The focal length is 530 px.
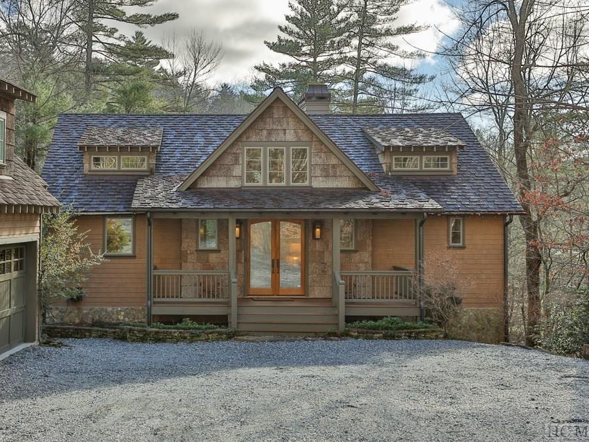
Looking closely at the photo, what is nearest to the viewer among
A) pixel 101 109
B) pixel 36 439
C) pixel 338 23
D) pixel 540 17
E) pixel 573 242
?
pixel 36 439

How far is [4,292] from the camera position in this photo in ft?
33.3

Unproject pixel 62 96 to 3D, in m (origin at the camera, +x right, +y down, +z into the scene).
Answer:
(-9.04, -4.86, 20.49)

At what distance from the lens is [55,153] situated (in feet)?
55.3

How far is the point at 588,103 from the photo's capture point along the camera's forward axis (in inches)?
427

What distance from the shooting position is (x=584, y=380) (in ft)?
29.7

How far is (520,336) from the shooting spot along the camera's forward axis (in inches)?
700

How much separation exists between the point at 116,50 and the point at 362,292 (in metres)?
19.6

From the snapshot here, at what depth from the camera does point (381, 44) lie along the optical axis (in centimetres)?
2911

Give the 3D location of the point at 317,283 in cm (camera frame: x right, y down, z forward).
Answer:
(67, 181, 1534)

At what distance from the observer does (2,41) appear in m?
24.6

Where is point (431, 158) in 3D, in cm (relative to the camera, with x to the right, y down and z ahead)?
(428, -196, 1673)

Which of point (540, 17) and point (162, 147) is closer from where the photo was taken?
point (540, 17)

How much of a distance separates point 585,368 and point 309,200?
24.2ft

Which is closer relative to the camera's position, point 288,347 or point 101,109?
point 288,347

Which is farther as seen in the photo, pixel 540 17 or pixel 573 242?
pixel 573 242

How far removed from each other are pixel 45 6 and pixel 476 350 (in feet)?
76.4

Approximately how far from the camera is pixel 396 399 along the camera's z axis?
313 inches

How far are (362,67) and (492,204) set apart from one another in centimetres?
1637

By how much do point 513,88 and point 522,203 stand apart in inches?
153

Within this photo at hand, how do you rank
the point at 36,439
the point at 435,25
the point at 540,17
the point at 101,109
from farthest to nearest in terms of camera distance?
the point at 101,109
the point at 540,17
the point at 435,25
the point at 36,439

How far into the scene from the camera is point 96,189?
50.8 feet

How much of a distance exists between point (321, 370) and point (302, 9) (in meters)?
23.6
